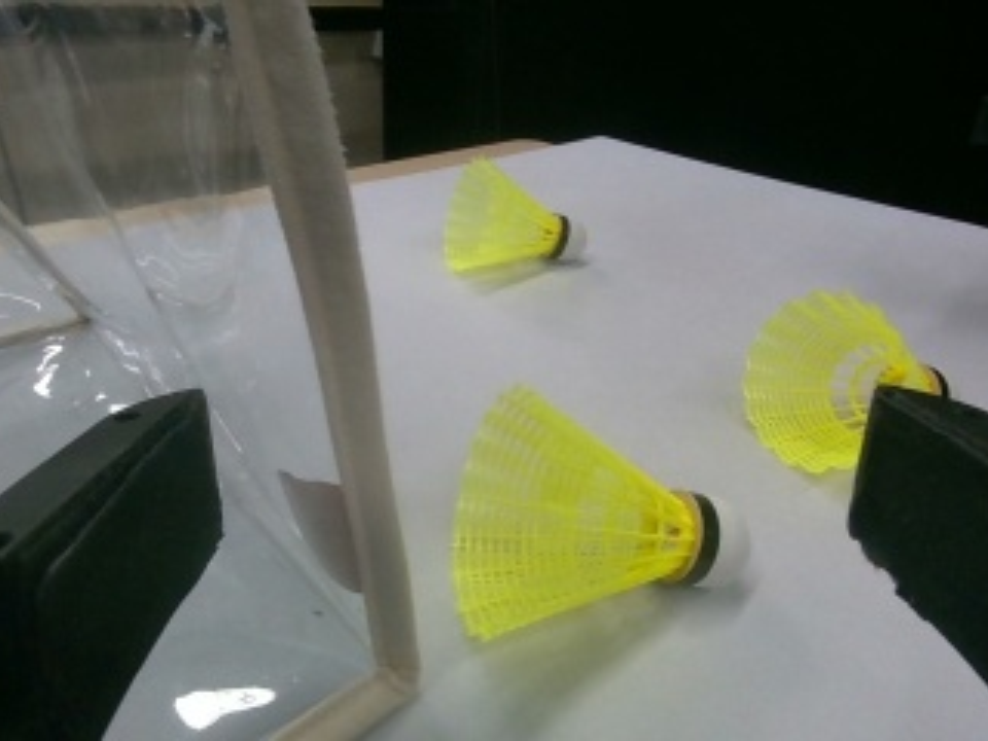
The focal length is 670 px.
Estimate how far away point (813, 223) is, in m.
0.494
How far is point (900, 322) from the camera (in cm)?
36.0
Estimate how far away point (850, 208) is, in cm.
53.1
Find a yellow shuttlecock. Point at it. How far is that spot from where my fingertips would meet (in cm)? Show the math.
Where the fingertips would meet: pixel (524, 414), depth ≈ 11.4 cm
Yellow shuttlecock: pixel (828, 350), depth ≈ 26.6 cm
Forward = object depth - fingertip depth = 26.6 - 11.4 = 15.2 cm
Right of the fingertips ≈ 13.4 cm
Down from the fingertips ≈ -1.5 cm
Straight-line distance = √(forward² + right² + down²) = √(15.2² + 13.4² + (-1.5)²) = 20.3 cm
